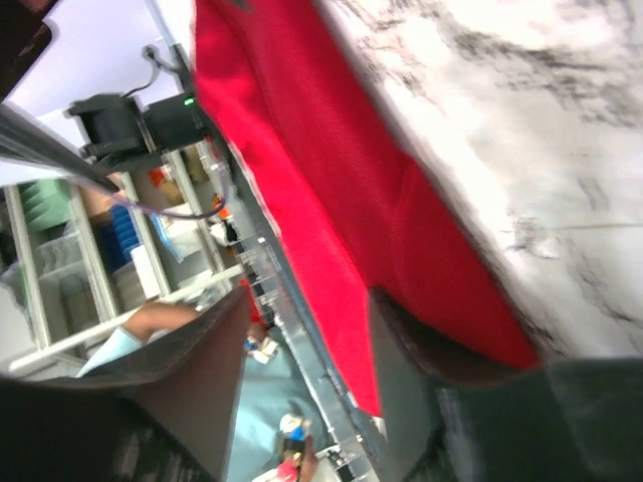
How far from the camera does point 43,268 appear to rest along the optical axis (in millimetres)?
2230

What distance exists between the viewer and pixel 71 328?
219.0 cm

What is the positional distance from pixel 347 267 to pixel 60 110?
425 millimetres

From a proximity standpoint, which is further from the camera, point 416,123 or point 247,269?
point 247,269

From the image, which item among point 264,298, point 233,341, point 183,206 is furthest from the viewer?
point 183,206

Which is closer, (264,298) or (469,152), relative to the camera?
(469,152)

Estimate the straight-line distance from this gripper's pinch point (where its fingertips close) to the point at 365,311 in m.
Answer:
0.024

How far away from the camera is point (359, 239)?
0.126m

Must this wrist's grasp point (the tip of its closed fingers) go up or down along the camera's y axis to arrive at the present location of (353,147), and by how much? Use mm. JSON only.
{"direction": "up", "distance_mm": 44}

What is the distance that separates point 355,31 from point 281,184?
0.101m

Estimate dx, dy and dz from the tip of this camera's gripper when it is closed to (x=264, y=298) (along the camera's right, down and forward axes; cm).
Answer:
(-13.3, 11.0, 77.2)

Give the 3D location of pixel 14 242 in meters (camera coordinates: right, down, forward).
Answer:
(-1.801, -0.003, 2.266)

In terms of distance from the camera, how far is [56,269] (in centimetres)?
221.0

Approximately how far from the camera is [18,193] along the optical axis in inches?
94.03

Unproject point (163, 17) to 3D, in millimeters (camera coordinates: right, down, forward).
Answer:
(-220, -308, 533)

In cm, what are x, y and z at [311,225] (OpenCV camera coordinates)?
(-0.5, -0.8, 17.3)

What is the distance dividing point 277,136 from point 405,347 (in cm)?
11.2

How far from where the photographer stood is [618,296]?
0.057m

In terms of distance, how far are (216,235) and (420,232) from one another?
2.345 meters

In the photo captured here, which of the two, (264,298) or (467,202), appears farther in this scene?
(264,298)

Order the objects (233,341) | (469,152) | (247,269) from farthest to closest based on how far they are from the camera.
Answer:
(247,269) → (233,341) → (469,152)

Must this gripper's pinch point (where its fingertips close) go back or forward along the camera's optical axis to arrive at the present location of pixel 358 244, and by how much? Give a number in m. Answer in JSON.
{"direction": "back", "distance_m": 0.018}

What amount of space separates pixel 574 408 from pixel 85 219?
2757mm

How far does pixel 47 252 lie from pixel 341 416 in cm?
241.6

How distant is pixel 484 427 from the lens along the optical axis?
0.051 meters

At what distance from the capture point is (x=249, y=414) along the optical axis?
1.047 m

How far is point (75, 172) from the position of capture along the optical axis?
0.129 meters
